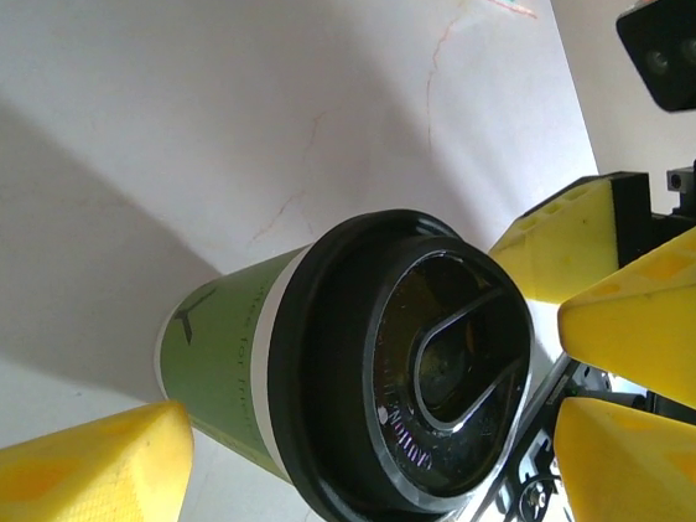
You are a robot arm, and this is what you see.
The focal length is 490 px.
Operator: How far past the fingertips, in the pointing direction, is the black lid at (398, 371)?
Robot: roughly 2.3 cm
